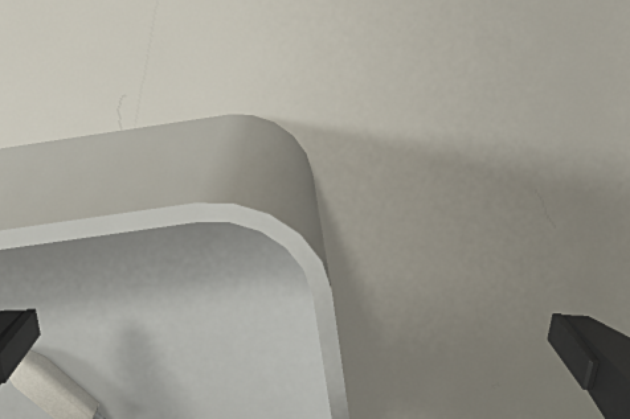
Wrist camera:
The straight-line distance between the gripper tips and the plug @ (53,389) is 8.9 cm.
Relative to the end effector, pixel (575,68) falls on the right.
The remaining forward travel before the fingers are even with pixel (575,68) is 4.0 cm.
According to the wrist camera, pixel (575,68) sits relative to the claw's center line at 4.8 cm up.
